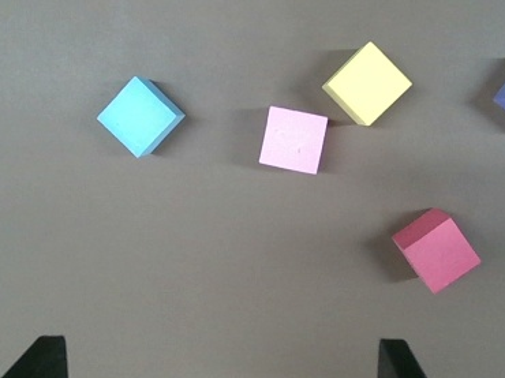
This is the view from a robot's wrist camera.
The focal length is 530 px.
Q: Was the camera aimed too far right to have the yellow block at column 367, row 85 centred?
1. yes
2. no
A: 2
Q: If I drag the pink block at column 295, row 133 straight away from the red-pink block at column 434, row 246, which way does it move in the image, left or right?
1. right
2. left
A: 2
